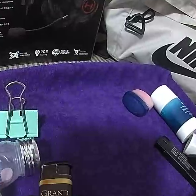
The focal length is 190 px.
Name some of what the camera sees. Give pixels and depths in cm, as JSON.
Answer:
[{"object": "purple towel", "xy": [89, 124], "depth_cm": 20.7}, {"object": "green binder clip", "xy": [16, 124], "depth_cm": 16.3}]

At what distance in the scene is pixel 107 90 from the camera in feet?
0.85

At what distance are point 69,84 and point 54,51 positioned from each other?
0.271ft

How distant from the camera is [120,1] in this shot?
28.3 cm

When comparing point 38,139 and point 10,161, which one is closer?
point 10,161

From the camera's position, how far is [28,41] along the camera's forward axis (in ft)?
0.83

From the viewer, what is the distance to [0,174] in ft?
0.37

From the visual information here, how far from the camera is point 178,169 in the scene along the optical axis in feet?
0.64

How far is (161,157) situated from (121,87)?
112 millimetres

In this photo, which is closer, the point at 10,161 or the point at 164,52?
the point at 10,161

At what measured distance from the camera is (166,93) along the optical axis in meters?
0.25

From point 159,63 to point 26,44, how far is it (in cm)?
20.5

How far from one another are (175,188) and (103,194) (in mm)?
86

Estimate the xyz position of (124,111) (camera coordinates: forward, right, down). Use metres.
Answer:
(0.241, 0.034, 0.017)

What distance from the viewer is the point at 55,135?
0.18m

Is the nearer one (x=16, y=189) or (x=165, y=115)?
(x=16, y=189)

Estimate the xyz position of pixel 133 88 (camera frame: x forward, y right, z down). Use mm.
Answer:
(281, 54, -17)

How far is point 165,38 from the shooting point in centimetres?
28.6
